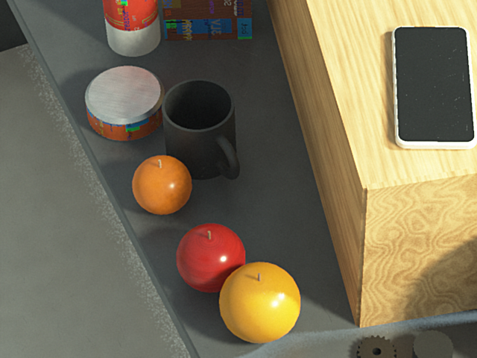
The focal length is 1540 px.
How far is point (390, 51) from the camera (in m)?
1.43
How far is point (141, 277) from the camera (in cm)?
244.1
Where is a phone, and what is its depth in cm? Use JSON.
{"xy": [433, 88], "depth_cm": 138.8}
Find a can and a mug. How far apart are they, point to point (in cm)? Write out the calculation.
Can: at (125, 103), depth: about 163.4 cm
Mug: at (200, 113), depth: about 163.6 cm
Gap across the image: about 8.0 cm
Depth gap = 163.6 - 163.4 = 0.2 cm
Distance = sqrt(gap across the image^2 + depth gap^2) = sqrt(8.0^2 + 0.2^2) = 8.0 cm
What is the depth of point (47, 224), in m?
2.52
